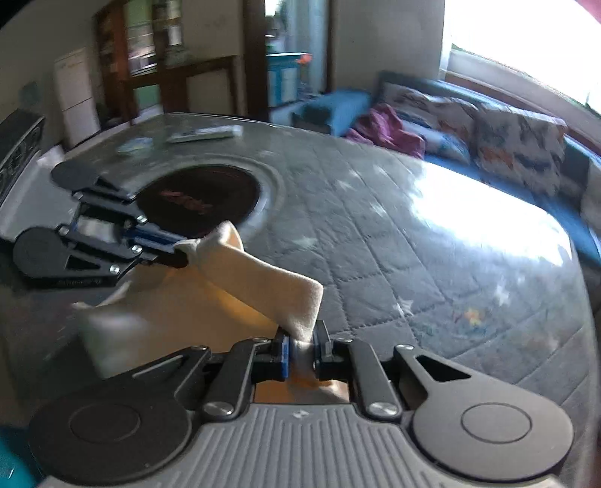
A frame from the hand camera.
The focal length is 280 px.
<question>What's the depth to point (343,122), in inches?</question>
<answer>50.1 in.</answer>
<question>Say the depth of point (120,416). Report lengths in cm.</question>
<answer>4.7 cm.</answer>
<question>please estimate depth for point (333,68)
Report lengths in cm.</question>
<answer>168.5 cm.</answer>
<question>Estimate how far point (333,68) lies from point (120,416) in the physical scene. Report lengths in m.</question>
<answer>2.205 m.</answer>
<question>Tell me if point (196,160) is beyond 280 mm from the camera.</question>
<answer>Yep.</answer>
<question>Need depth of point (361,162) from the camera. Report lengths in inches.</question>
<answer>18.5 in.</answer>
